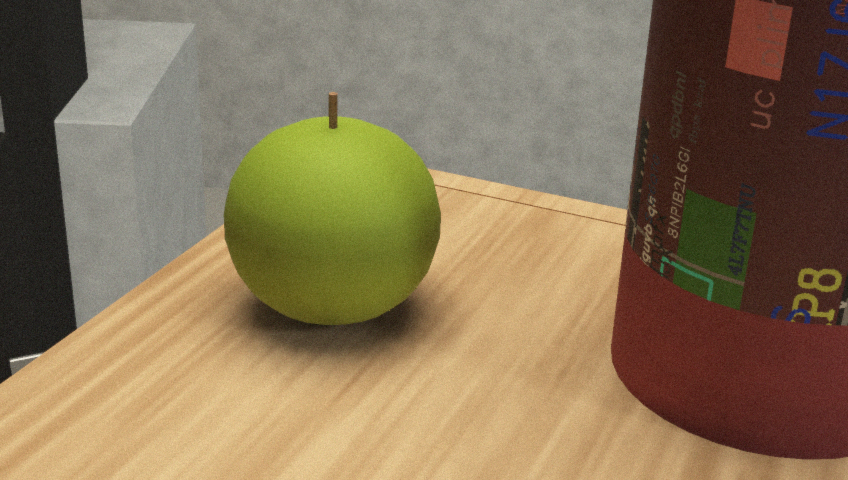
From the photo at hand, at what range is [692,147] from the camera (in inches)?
11.46

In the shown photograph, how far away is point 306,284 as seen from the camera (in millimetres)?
332

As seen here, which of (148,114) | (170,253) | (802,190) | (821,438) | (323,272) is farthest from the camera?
(170,253)

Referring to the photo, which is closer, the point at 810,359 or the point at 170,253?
the point at 810,359

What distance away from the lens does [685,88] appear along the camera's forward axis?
289 mm

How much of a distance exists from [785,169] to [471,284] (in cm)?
13.3

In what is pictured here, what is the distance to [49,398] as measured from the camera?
12.68 inches

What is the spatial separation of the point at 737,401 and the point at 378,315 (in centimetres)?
10.6

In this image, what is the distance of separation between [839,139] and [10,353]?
2.731ft

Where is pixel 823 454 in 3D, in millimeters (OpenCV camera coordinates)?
(103, 55, 309)

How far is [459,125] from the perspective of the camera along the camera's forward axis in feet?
10.682

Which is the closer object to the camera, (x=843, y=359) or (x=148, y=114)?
(x=843, y=359)

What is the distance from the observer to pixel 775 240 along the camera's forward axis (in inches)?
11.22

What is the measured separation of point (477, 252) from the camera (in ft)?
1.335

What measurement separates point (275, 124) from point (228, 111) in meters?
0.133

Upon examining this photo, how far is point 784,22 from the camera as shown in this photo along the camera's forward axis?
0.867 ft

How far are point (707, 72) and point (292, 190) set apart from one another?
0.378ft

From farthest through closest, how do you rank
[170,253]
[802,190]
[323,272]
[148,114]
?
[170,253]
[148,114]
[323,272]
[802,190]

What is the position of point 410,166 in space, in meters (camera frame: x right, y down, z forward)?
(-0.004, -0.021, 0.343)

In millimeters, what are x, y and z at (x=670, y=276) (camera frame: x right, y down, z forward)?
(63, 9, 308)

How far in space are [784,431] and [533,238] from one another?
13.3cm

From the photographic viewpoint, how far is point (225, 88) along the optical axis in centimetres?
327.7

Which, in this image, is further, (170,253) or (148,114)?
(170,253)
